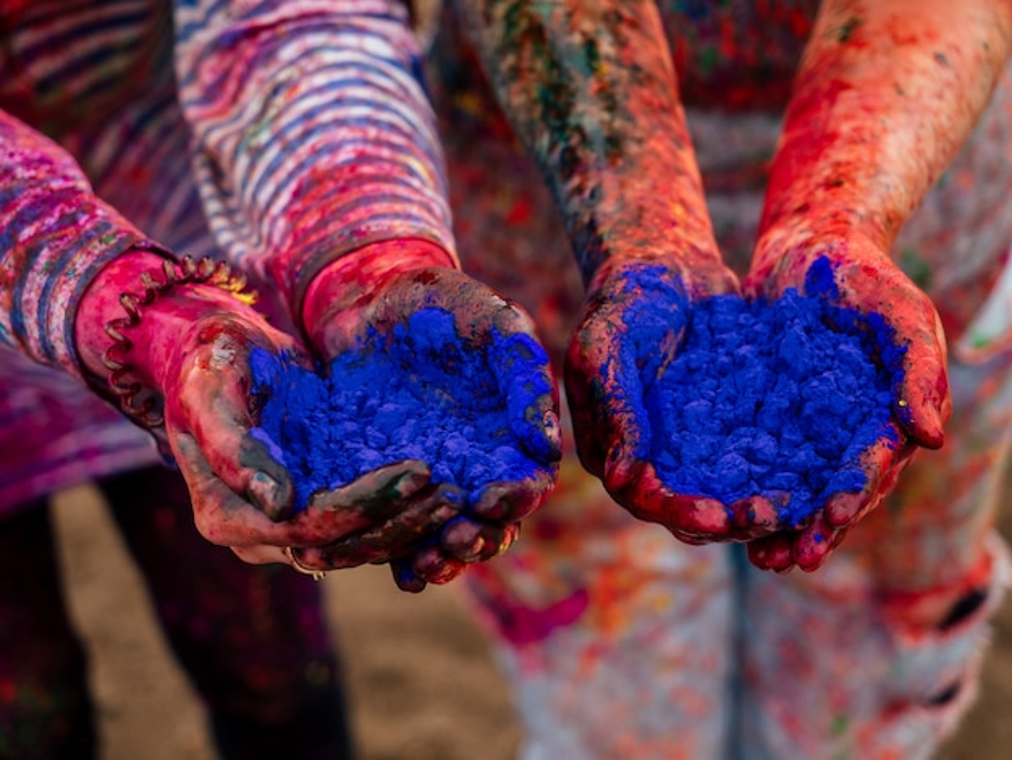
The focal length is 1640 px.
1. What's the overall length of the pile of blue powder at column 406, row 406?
Approximately 4.7 inches.
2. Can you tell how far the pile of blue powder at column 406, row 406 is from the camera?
Approximately 27.1 inches.
